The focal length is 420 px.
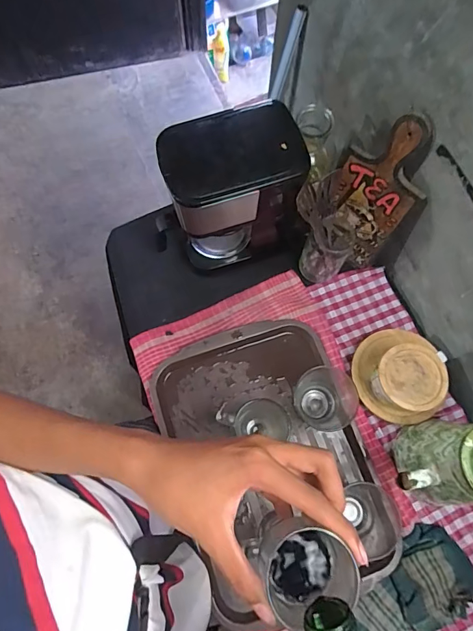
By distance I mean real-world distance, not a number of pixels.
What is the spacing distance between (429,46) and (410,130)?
10.0 centimetres

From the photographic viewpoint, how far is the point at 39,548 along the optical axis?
0.907 feet

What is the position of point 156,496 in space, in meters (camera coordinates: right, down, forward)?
(-0.053, 0.119, 0.282)

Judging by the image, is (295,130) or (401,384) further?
(401,384)

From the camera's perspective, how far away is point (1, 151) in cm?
168.1

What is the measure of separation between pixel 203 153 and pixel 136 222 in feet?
0.923

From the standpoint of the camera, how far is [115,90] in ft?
6.154

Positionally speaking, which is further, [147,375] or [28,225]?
[28,225]

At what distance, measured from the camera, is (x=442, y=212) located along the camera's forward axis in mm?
618

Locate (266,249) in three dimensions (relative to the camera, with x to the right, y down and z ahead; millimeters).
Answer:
(57, -131, 802)

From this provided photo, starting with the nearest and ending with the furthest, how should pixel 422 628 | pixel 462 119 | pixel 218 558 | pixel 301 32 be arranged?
pixel 218 558 < pixel 462 119 < pixel 422 628 < pixel 301 32

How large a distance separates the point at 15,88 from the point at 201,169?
1740 mm

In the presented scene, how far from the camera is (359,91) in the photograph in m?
0.703

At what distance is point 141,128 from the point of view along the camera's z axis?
175.9 centimetres

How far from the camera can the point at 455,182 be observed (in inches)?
22.51

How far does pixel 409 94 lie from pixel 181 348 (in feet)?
1.727

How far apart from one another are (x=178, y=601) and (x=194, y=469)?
0.268 m

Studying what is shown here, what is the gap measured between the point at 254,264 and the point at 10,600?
0.648 meters

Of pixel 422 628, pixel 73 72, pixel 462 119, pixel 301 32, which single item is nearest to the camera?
pixel 462 119

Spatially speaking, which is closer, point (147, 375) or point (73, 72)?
point (147, 375)

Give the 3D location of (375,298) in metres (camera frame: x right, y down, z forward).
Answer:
(0.259, -0.035, 0.790)

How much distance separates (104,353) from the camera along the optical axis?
1464 mm

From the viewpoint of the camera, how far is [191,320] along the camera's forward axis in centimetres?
76.3
